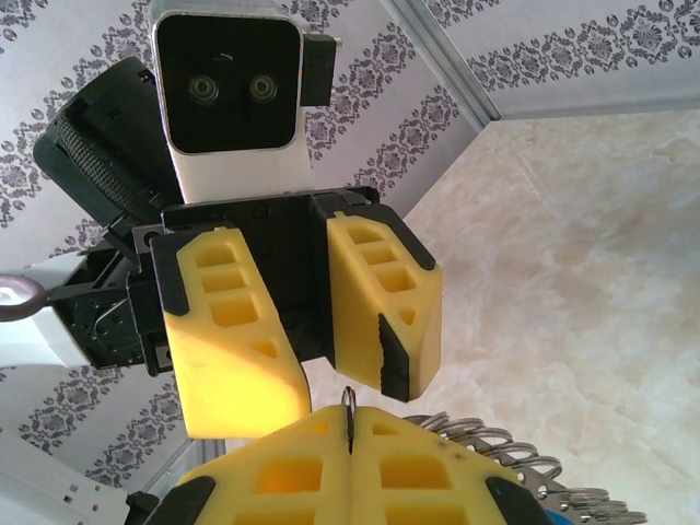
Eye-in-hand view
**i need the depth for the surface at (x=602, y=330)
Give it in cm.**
Its depth is about 36.0 centimeters.

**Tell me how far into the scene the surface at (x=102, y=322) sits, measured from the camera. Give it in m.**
The depth is 0.230 meters.

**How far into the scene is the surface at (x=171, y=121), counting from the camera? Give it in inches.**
5.3 inches, roughly.

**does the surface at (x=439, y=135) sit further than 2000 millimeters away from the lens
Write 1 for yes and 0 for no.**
0

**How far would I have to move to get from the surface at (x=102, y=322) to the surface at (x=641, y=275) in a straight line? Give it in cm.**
Straight line: 40.9 centimeters.

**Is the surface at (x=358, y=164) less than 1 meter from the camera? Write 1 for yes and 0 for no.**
1

